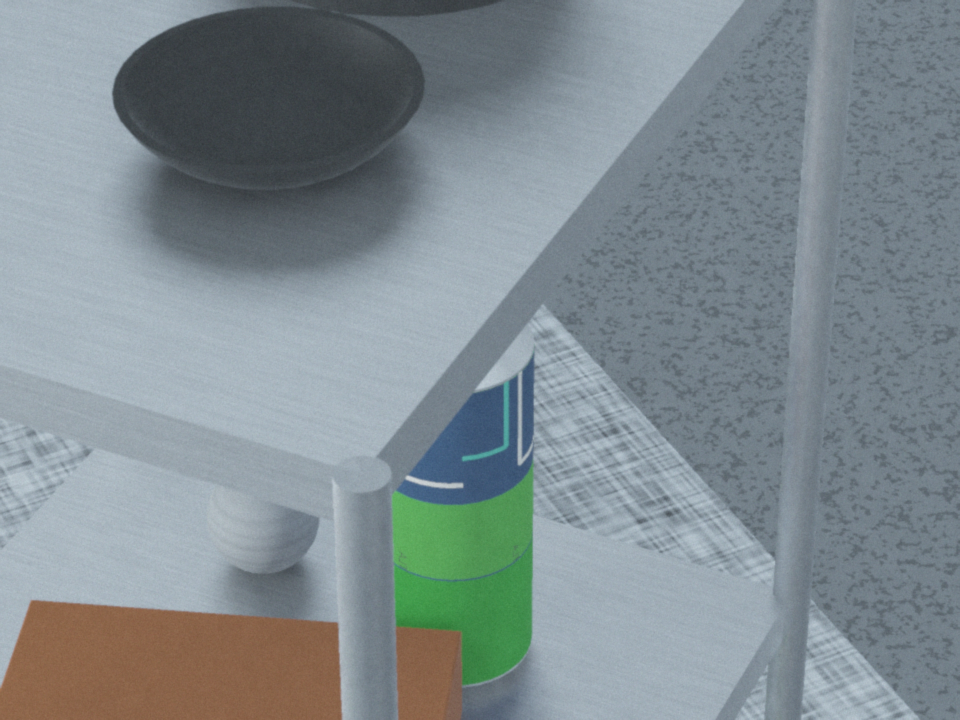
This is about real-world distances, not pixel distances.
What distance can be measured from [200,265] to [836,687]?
787 millimetres

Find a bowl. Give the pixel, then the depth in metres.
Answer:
[268,95], 0.837 metres

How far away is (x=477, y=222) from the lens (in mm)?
796

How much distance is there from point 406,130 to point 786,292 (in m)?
2.161

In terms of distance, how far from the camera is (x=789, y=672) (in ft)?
3.689

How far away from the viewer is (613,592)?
1111mm

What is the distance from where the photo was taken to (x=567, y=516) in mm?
1612

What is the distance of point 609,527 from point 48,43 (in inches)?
30.74

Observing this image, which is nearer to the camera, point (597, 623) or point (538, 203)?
point (538, 203)

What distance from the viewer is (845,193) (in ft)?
10.177

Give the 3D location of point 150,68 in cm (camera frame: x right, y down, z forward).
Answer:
(-8.6, -7.7, 82.8)

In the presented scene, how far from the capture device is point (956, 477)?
274.8cm

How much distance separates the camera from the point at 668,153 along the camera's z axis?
316.1 centimetres

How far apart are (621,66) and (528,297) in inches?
3.87

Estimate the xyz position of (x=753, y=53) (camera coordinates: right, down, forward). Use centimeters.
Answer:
(28.7, -32.2, 331.3)

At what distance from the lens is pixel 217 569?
1.122 m

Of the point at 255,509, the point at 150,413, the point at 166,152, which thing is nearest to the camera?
the point at 150,413

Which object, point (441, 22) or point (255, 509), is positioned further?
point (255, 509)
